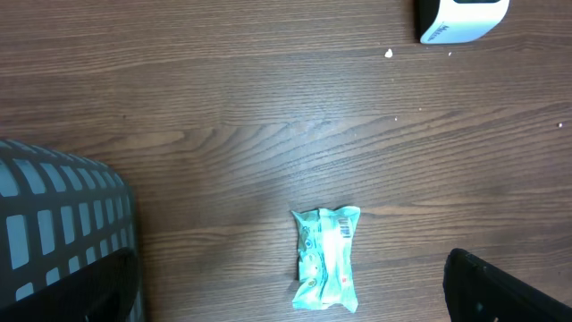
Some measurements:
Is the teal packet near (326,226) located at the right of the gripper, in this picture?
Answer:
Yes
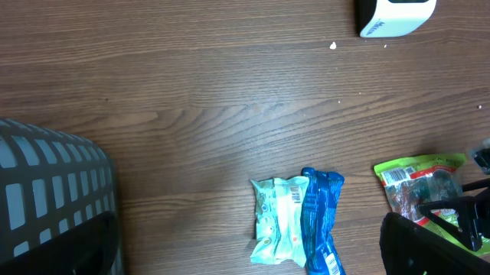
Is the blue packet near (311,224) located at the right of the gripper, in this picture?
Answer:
Yes
